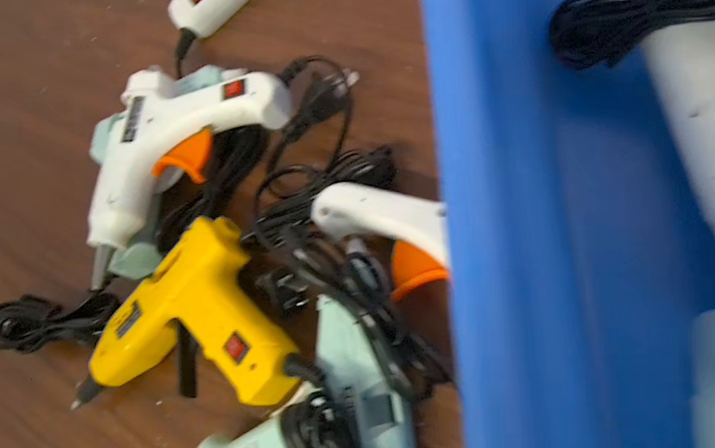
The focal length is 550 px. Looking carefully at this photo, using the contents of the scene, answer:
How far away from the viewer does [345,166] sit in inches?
12.99

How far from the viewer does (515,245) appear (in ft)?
0.543

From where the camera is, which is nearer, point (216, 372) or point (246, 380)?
point (246, 380)

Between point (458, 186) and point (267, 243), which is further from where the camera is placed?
point (267, 243)

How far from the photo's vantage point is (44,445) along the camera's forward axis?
0.369 m

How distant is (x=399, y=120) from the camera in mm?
343

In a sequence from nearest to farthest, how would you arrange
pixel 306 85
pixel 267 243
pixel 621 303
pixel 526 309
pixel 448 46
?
pixel 526 309 < pixel 448 46 < pixel 621 303 < pixel 267 243 < pixel 306 85

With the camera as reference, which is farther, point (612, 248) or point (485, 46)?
point (612, 248)

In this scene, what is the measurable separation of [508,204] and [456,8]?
67 mm

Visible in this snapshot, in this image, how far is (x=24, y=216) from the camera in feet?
1.519

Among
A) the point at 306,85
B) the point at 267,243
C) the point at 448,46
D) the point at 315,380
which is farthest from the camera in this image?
the point at 306,85

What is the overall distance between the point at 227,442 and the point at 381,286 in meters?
0.108

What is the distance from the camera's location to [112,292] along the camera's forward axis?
1.244 feet

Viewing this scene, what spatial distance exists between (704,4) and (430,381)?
19.8 cm

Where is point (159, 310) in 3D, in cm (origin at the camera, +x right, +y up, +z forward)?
(-10.7, -4.6, 32.2)

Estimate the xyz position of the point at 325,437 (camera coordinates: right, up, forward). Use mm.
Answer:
(-12, -87, 241)

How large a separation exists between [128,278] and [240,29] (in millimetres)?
190

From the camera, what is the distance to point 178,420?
1.088 feet

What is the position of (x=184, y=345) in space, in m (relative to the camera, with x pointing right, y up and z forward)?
(-0.093, -0.063, 0.317)

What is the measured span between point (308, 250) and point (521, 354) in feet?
0.512

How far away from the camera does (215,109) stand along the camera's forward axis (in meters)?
0.345

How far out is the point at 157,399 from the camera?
34.4 cm

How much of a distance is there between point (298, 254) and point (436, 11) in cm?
13.4
